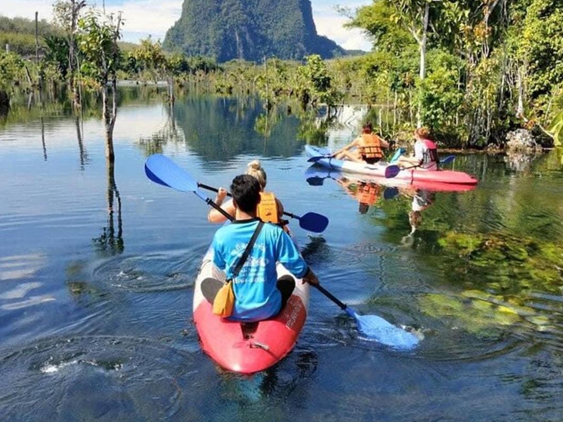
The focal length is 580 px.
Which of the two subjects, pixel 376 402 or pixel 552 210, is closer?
pixel 376 402

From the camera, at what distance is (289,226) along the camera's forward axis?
9872 mm

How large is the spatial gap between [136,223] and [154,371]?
523cm

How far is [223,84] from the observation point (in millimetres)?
69116

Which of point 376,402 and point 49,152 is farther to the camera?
point 49,152

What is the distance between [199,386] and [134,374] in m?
0.59

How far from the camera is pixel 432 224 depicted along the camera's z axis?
10.2 meters

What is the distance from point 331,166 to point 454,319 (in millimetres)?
10496

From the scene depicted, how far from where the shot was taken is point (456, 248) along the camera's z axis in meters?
8.68

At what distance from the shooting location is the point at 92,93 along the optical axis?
5794cm

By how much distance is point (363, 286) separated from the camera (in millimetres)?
7012

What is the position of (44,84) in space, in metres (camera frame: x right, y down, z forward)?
(-26.67, -14.18, 64.56)

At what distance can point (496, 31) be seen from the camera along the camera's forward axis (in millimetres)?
21931

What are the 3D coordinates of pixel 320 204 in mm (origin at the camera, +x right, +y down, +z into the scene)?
(785, -136, 11825)

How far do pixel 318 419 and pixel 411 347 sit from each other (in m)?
1.48

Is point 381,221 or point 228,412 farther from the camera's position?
point 381,221

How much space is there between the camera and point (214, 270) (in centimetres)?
539

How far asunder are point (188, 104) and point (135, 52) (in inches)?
295

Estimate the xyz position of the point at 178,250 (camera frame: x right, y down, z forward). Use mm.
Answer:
(-1459, 566, 8189)

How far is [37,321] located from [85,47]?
27.2ft

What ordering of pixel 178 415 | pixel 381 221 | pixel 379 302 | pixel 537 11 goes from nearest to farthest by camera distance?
pixel 178 415
pixel 379 302
pixel 381 221
pixel 537 11

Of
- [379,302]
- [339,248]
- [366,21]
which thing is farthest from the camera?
[366,21]

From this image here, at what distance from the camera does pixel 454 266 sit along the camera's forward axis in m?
7.83
